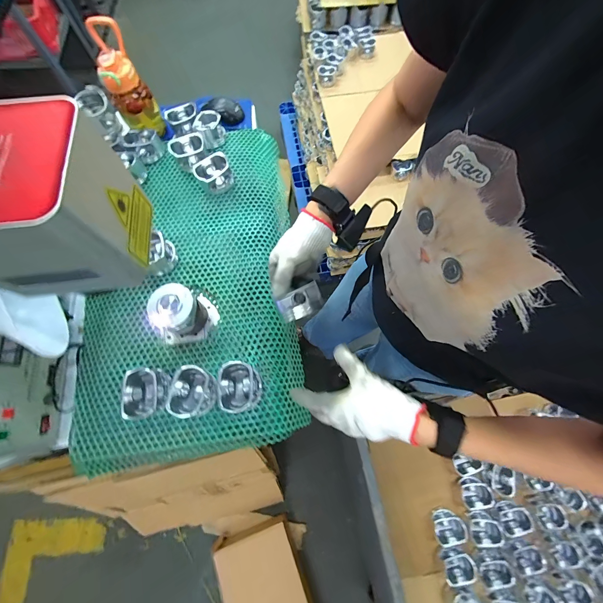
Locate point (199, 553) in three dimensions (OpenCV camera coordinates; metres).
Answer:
(-0.398, 0.980, 1.069)

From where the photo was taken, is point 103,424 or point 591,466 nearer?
point 591,466

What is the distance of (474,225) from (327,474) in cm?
114.5

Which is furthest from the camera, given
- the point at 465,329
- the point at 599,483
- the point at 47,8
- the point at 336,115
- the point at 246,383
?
the point at 47,8

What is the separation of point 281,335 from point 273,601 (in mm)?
936

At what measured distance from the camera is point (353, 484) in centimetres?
106.0

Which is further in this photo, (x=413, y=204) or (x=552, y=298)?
(x=413, y=204)

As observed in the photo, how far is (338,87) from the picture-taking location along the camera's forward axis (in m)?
1.216

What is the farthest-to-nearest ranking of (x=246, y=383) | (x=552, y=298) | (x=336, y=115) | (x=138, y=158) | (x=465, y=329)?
(x=336, y=115), (x=138, y=158), (x=246, y=383), (x=465, y=329), (x=552, y=298)

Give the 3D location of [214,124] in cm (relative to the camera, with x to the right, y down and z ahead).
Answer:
(-20.4, -41.4, 64.2)

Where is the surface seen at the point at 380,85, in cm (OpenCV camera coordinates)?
(36.5, -100.5, 127.6)

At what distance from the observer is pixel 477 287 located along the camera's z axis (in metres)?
0.195

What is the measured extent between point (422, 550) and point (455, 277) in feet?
2.730

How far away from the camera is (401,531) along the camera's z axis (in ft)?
2.398

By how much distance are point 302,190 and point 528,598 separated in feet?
4.945

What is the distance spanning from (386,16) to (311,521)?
2524 millimetres

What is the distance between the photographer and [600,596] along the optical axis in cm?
62.9

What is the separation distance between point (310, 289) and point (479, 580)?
810mm

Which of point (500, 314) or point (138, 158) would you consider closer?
point (500, 314)

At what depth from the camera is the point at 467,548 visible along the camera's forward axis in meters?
0.657

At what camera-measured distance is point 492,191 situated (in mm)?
174

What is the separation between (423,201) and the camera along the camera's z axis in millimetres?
217

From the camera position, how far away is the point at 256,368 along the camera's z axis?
48.5 centimetres
